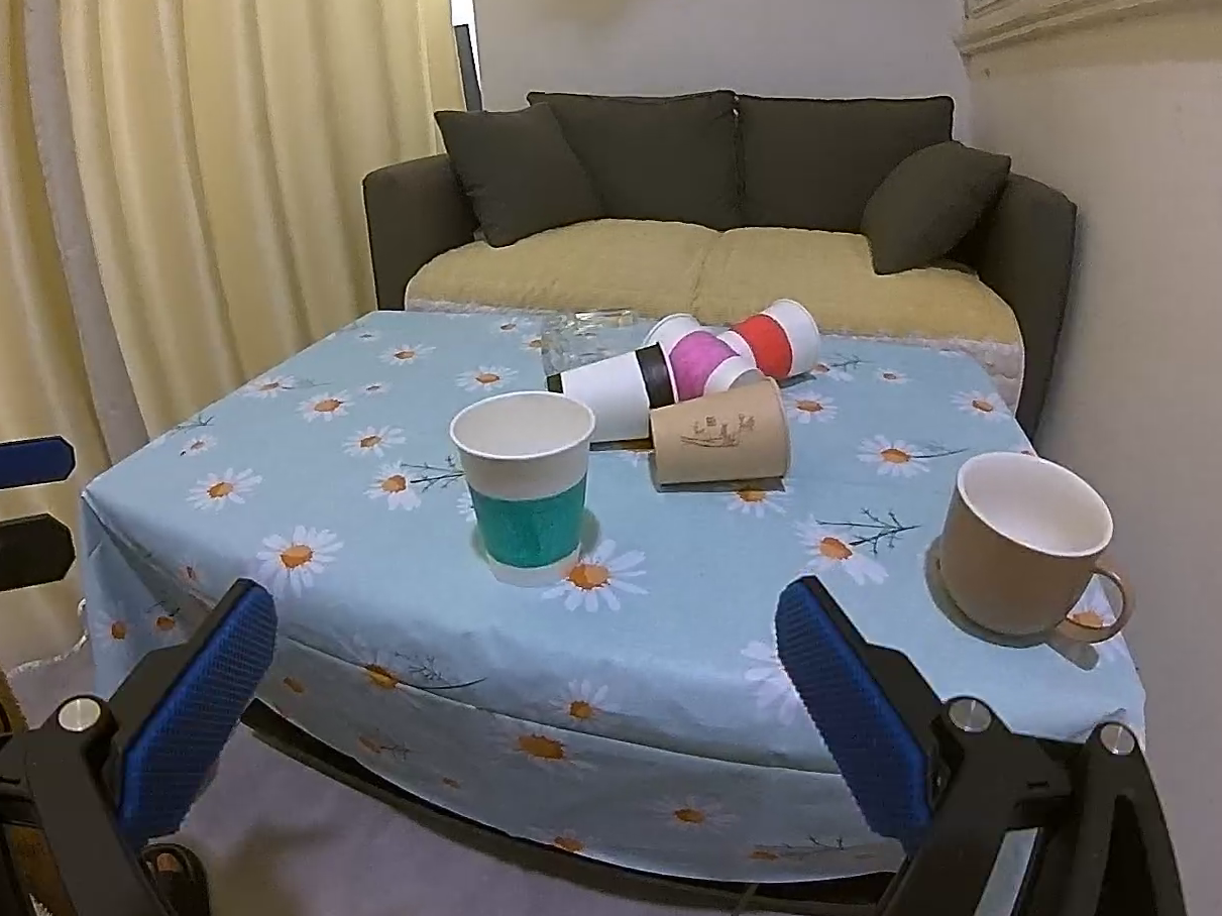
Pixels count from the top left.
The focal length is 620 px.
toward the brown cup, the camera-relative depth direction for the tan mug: farther
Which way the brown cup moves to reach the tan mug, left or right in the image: right.
